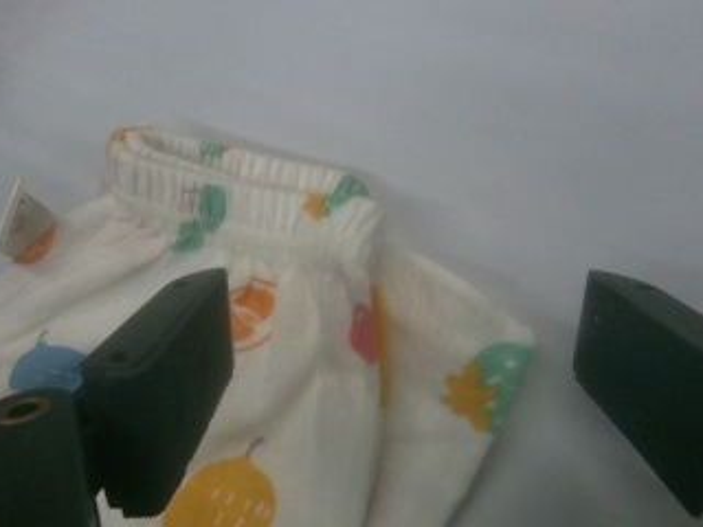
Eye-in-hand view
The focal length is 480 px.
Can you estimate how wide the elastic waistband near <273, 203> actually is? Give it in mm.
Answer: The real-world width of the elastic waistband near <273, 203> is close to 31 millimeters.
Calculate the distance from the cloth near <381, 363> to the elastic waistband near <273, 203>. Give it in mm.
Answer: The direct distance between the cloth near <381, 363> and the elastic waistband near <273, 203> works out to 54 millimeters.
